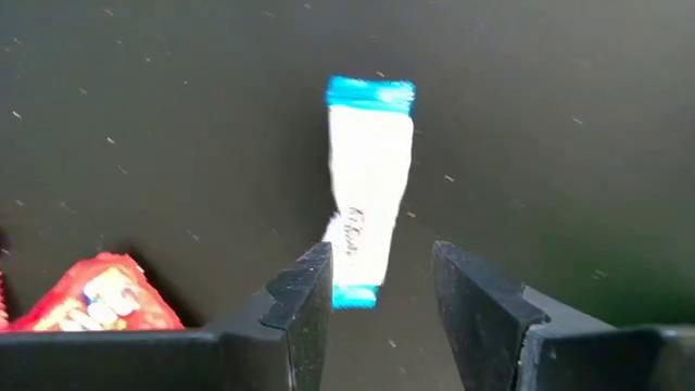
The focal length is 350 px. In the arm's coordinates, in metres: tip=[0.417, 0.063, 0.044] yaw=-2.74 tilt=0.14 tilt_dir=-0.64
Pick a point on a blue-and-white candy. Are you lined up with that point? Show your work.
Blue-and-white candy: pixel (369, 185)
Going straight down, the gripper lands at: (386, 224)
Gap right in the image ~ -0.007 m
Gap up in the image ~ 0.016 m
Image right, in the arm's axes = (cos(yaw), sin(yaw)) = (cos(-2.74), sin(-2.74)) = (-0.920, -0.391)
Image up, in the arm's axes = (-sin(yaw), cos(yaw)) = (0.391, -0.920)
Move = gap right * image right + gap up * image up = -0.007 * (-0.920, -0.391) + 0.016 * (0.391, -0.920) = (0.013, -0.012) m
New position = tip + move = (0.417, 0.063) + (0.013, -0.012) = (0.430, 0.051) m
Length of the move = sqrt(0.013**2 + (-0.012)**2) = 0.018 m
Lined up (within 0.02 m)? 0.018 < 0.02, so yes
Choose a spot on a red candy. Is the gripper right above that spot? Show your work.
Red candy: pixel (96, 295)
Going straight down, the gripper lands at: (386, 224)
Gap right in the image ~ -0.128 m
Gap up in the image ~ -0.037 m
Image right, in the arm's axes = (cos(yaw), sin(yaw)) = (cos(-2.74), sin(-2.74)) = (-0.920, -0.391)
Image up, in the arm's axes = (-sin(yaw), cos(yaw)) = (0.391, -0.920)
Move = gap right * image right + gap up * image up = -0.128 * (-0.920, -0.391) + (-0.037) * (0.391, -0.920) = (0.103, 0.084) m
New position = tip + move = (0.417, 0.063) + (0.103, 0.084) = (0.520, 0.147) m
Length of the move = sqrt(0.103**2 + 0.084**2) = 0.133 m
Lined up (within 0.02 m)? 0.133 >= 0.02, so no
